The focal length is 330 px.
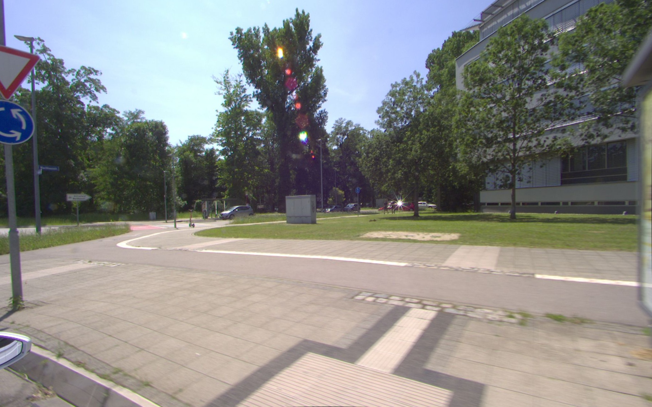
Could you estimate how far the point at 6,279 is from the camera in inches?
257

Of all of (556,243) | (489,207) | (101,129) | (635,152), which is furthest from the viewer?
(101,129)

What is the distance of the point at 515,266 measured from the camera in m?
6.09

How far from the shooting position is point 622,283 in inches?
187

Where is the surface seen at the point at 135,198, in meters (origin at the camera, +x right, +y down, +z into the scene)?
(-24.79, -1.35, 43.23)

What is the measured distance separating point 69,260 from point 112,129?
44405mm

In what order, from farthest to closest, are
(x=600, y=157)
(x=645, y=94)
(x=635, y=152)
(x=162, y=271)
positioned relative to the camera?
(x=600, y=157) → (x=635, y=152) → (x=162, y=271) → (x=645, y=94)

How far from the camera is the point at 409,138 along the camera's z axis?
26.6 meters

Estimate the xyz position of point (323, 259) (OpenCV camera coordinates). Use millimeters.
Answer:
(-63, 1041, 7178)

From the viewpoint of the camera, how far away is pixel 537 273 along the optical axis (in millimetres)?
5479

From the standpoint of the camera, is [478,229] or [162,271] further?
[478,229]

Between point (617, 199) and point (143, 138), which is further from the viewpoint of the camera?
point (143, 138)

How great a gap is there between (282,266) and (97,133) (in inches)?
1909

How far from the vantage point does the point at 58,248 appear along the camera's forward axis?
11.5 metres

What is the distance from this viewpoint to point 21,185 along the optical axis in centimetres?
3974

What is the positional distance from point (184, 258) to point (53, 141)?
4282 centimetres

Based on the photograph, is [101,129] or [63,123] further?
[101,129]

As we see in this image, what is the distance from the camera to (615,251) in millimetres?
7235

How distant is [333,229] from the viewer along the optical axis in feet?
43.4

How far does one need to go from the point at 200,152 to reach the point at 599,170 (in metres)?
57.3

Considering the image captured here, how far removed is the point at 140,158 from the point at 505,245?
4350cm

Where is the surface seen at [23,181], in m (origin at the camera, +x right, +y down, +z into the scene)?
(-36.01, -3.23, 39.70)

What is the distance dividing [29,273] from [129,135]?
4146 cm
